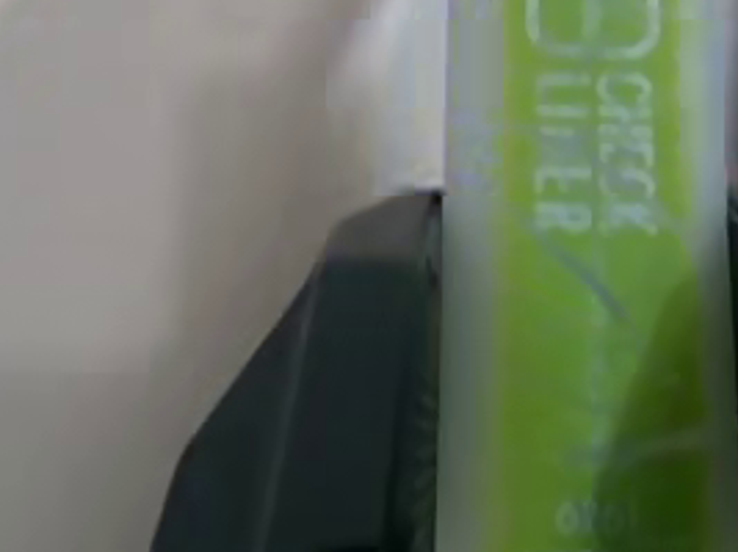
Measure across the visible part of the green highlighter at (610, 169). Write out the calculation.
Real size ~ 2.1 cm
Edge pixels: (446, 169), (720, 169)
Apparent size = 720 - 446 = 274 px
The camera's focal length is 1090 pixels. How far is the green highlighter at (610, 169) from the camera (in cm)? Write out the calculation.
Depth = focal length * real size / apparent size = 1090 * 2.1 / 274 = 8.4 cm
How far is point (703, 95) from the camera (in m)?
0.086
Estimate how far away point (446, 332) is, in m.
0.082
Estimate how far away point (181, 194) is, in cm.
24.6
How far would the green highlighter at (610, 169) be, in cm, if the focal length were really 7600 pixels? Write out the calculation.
Depth = focal length * real size / apparent size = 7600 * 2.1 / 274 = 58.2 cm
